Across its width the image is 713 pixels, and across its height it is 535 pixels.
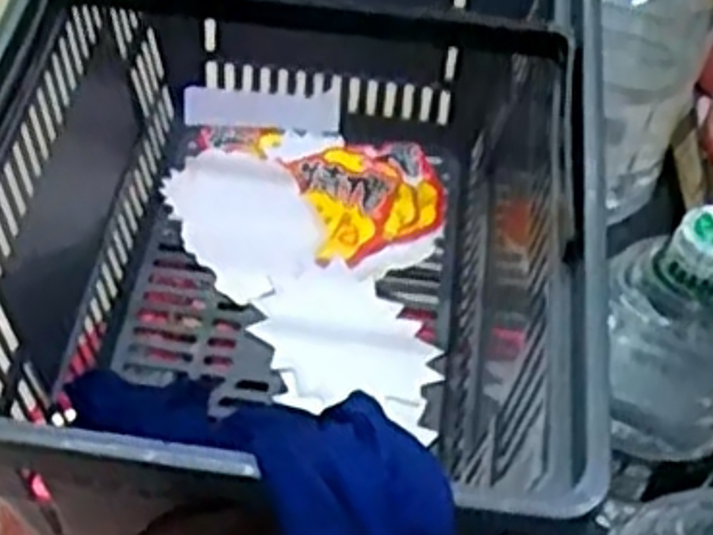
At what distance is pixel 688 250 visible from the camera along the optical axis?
829 mm

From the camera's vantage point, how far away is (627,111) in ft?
3.603

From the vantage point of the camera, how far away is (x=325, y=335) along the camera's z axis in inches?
30.89

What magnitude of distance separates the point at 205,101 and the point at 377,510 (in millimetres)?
514

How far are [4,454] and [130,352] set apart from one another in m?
0.314

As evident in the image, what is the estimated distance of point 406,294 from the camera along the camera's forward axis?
80.7 centimetres

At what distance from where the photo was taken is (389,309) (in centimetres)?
79.7

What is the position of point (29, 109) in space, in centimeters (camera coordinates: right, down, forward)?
(-17.7, -8.6, 61.3)

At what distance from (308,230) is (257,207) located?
0.043 meters

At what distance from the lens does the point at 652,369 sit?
86.8 cm

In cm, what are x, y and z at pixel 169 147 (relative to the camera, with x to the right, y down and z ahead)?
(-13.9, -8.9, 84.9)

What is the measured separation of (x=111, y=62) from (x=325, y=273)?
8.13 inches

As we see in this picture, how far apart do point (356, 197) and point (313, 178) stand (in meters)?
0.037

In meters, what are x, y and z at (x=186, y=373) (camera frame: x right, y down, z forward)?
(-0.111, 0.069, 0.757)

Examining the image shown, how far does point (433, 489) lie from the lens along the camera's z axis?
17.56 inches

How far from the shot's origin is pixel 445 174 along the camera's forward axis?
34.31 inches

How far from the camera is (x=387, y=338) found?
78.4 centimetres

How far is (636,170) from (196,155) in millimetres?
494
